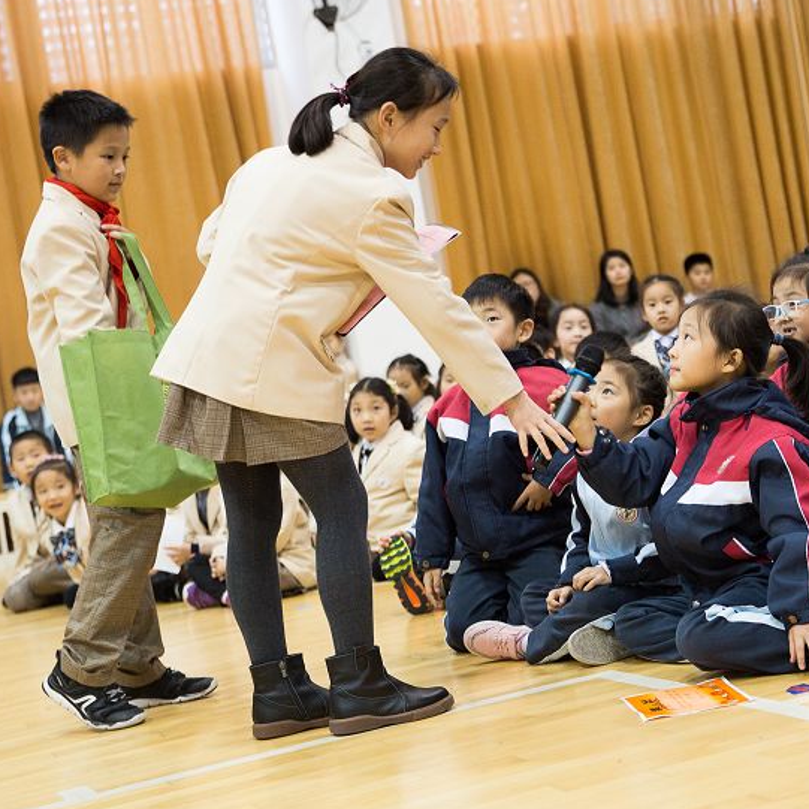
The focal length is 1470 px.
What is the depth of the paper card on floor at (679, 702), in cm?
247.7
